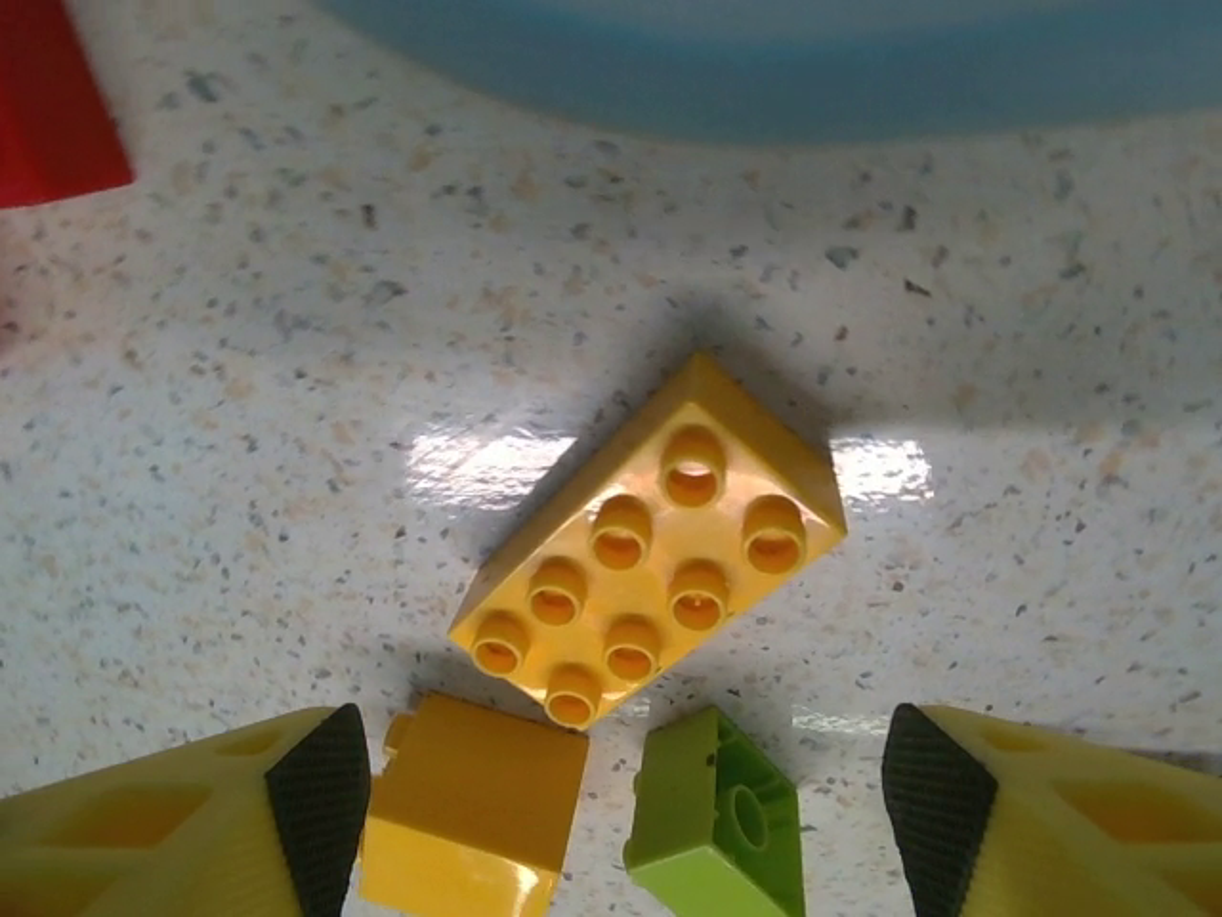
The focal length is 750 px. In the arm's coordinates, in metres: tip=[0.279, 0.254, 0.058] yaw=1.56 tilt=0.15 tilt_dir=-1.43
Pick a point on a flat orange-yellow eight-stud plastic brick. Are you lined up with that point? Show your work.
Flat orange-yellow eight-stud plastic brick: at (650, 545)
Going straight down, the gripper lands at: (651, 597)
Offset right in the picture ~ 0.000 m
Offset up in the picture ~ 0.012 m
Picture right, in the arm's axes = (cos(yaw), sin(yaw)) = (cos(1.56), sin(1.56)) = (0.011, 1.000)
Picture up, in the arm's axes = (-sin(yaw), cos(yaw)) = (-1.000, 0.011)
Move = offset right * picture right + offset up * picture up = 0.000 * (0.011, 1.000) + 0.012 * (-1.000, 0.011) = (-0.012, 0.000) m
New position = tip + move = (0.279, 0.254) + (-0.012, 0.000) = (0.267, 0.254) m
Distance to move = sqrt((-0.012)**2 + 0.000**2) = 0.012 m
Lined up (within 0.02 m)? 0.012 < 0.02, so yes
